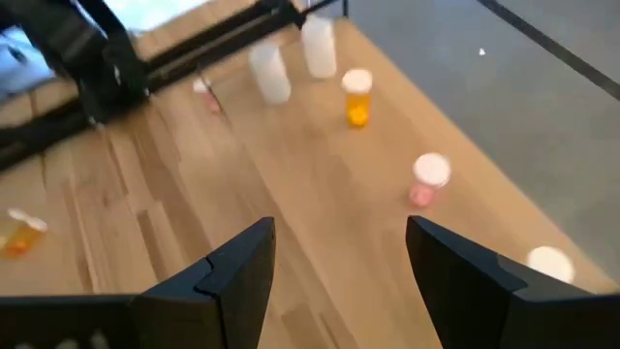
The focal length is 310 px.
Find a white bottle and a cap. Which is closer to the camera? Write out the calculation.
White bottle: at (317, 29), depth ≈ 31.8 cm
Cap: at (431, 166), depth ≈ 23.8 cm
Compare the depths: 23.8 < 31.8
Closer to the camera: cap
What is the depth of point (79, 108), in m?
0.58
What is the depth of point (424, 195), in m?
0.26
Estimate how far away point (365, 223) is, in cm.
28.6
